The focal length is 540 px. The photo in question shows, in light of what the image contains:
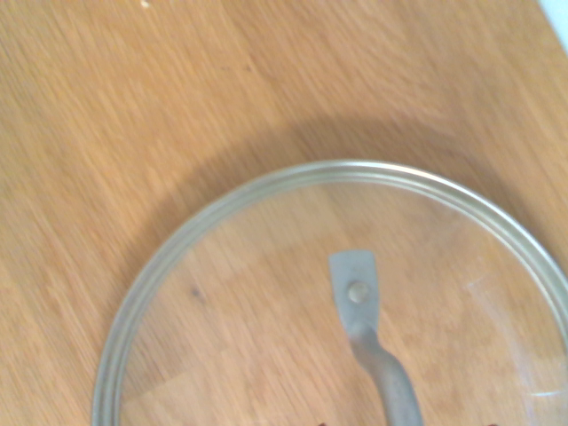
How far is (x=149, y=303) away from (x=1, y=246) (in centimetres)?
5.1

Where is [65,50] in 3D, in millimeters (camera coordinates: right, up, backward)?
(-73, 52, -179)

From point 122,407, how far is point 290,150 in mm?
101

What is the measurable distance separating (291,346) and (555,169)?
0.364 feet

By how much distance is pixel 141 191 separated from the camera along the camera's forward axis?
0.18 meters

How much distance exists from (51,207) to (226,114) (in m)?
0.07

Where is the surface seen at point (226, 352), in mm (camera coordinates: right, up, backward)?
(-19, -48, -180)

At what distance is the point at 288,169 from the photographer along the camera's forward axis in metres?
0.18

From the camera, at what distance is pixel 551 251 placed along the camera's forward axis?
19.0 cm

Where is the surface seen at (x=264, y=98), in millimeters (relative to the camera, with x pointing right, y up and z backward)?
(-7, 37, -184)

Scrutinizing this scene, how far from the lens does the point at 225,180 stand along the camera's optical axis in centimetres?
18.2

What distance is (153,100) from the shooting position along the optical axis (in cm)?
18.1

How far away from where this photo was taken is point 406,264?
0.18 m

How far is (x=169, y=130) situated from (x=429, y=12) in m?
0.10

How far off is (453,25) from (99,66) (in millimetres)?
122

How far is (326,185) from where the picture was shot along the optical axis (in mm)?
183

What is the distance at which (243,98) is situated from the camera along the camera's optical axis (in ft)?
0.60

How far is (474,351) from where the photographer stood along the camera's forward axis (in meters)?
0.19
